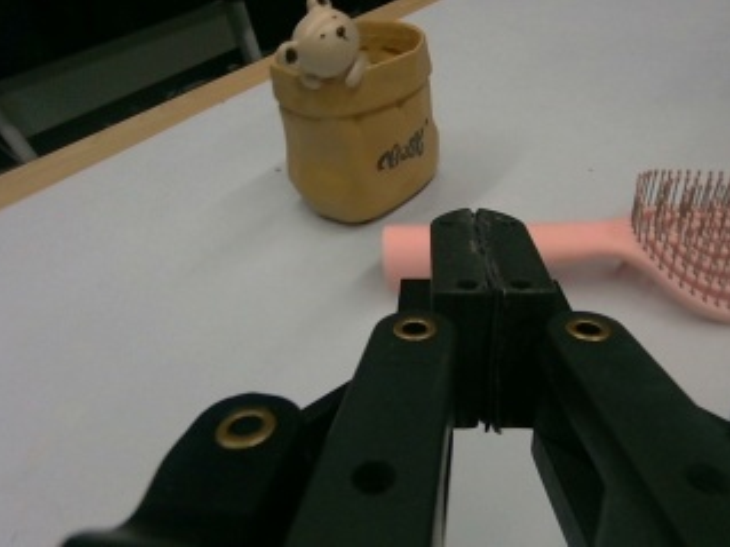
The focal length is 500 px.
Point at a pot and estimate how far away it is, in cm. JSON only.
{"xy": [358, 111], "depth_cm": 22.2}
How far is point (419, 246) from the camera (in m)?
0.210
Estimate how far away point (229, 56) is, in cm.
167.4
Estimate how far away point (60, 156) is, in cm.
39.7
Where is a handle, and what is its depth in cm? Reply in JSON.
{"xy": [413, 241], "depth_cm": 21.0}
